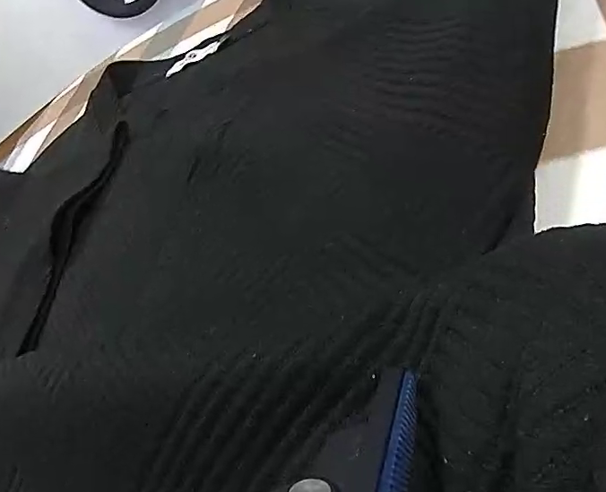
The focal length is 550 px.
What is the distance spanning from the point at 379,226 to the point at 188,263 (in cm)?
9.5

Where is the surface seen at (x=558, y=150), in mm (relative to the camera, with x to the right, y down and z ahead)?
(94, -37, 189)

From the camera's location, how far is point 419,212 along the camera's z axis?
0.187 metres

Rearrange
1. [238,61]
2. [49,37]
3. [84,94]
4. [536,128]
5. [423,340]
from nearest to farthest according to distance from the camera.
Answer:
[423,340] < [536,128] < [238,61] < [84,94] < [49,37]

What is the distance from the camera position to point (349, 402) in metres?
0.154

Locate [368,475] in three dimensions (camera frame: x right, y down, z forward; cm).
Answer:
(0.9, 3.8, 8.6)

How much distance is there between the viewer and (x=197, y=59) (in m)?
0.419

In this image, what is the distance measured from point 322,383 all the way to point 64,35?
2748mm

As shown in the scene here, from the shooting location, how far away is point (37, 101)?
2.748 meters

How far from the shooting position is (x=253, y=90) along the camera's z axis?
1.024 feet

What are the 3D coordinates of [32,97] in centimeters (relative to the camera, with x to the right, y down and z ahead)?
(-153.6, -78.4, 272.2)

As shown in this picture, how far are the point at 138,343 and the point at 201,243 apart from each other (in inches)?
2.06

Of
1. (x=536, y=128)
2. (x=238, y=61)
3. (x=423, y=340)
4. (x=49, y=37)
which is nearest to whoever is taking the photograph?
(x=423, y=340)

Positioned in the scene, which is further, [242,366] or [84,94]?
[84,94]

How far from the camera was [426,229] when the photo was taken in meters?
0.181

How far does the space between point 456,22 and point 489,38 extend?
2.6 centimetres

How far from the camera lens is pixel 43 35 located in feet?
7.904

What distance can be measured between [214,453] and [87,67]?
2.750 m

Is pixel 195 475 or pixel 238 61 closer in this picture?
pixel 195 475

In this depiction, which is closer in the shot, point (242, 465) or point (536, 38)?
point (242, 465)

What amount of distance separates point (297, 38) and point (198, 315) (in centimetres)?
19.6

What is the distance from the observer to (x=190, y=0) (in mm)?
2126

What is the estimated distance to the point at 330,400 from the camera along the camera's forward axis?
0.159 meters
